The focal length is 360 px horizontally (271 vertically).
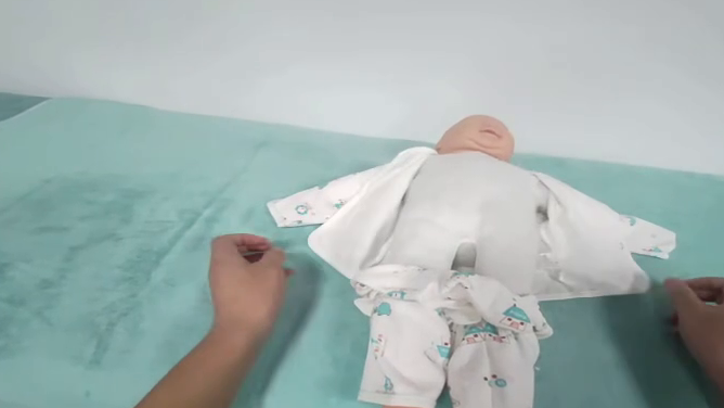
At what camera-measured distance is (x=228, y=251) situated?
0.334 meters

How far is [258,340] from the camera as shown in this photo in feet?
0.914

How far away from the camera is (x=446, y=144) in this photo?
48.8 cm

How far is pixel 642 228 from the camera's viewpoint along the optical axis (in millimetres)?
402

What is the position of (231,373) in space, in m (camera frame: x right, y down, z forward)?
(-0.095, 0.164, 0.252)

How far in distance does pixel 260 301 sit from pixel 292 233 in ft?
0.568

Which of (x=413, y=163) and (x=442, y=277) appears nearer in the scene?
(x=442, y=277)

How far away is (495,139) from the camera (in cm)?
44.6

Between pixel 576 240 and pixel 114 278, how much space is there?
0.495 m

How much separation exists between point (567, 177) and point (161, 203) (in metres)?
0.573

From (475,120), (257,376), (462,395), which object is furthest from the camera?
(475,120)

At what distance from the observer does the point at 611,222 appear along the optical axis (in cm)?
39.7

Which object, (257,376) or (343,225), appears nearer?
(257,376)

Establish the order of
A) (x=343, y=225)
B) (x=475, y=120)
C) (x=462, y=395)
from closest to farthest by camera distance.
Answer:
(x=462, y=395)
(x=343, y=225)
(x=475, y=120)

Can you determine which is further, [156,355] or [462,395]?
[156,355]

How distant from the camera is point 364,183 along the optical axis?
45.1 cm

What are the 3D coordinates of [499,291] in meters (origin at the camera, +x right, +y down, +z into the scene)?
(0.103, 0.087, 0.249)

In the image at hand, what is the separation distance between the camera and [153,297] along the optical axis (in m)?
0.366

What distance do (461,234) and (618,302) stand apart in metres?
0.193

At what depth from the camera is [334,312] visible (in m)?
0.343

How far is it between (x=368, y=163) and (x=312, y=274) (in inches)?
11.02

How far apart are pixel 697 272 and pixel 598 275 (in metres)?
0.142

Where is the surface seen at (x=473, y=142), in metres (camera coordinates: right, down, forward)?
(0.142, -0.104, 0.455)
